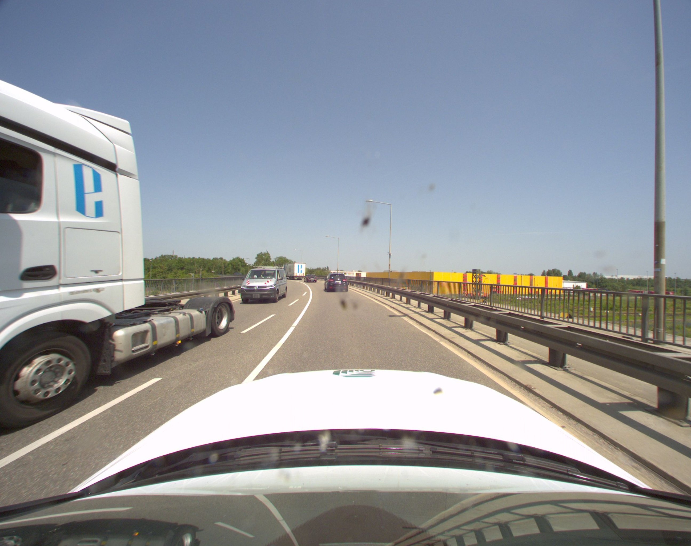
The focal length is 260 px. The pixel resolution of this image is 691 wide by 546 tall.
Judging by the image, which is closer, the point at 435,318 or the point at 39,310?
the point at 39,310

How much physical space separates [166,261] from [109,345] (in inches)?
61.2

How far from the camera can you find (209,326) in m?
5.92

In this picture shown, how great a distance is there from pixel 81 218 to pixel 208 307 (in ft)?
11.2

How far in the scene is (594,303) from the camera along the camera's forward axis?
240 inches

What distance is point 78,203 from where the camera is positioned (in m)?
2.93

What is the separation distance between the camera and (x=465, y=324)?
6.49 metres

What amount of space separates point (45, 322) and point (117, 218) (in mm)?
1537

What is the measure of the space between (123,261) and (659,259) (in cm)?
950

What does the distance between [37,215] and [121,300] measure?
4.48 ft

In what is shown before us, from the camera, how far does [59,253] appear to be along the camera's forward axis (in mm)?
2893

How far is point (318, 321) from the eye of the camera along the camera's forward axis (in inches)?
317

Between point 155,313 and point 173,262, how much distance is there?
38.0 inches

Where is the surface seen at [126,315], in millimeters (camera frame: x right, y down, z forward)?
(-3551, 689, 4095)

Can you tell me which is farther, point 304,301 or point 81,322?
point 304,301

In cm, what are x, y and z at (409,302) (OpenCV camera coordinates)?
(271, 138, 1177)

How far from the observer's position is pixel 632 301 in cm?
520

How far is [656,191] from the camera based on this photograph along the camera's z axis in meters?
5.19

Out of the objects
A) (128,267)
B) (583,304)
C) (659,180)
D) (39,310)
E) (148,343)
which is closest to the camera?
(39,310)

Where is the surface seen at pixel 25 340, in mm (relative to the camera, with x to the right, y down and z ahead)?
(-3245, 682, 2582)

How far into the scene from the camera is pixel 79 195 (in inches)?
117

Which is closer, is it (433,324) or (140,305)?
(140,305)

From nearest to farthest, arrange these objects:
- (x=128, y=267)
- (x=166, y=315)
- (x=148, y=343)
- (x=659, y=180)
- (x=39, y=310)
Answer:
(x=39, y=310), (x=128, y=267), (x=148, y=343), (x=166, y=315), (x=659, y=180)
